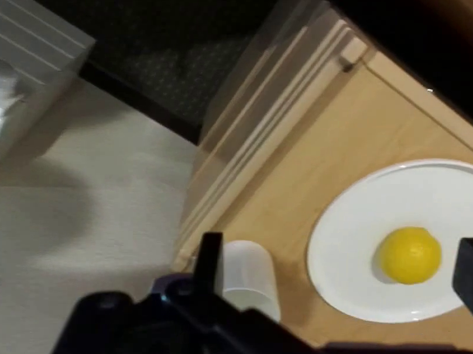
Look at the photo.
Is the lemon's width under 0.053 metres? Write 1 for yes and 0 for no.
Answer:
0
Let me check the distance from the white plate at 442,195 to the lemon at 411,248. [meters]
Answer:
Roughly 0.074 metres.
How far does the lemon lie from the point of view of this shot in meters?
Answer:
Roughly 0.508 metres.
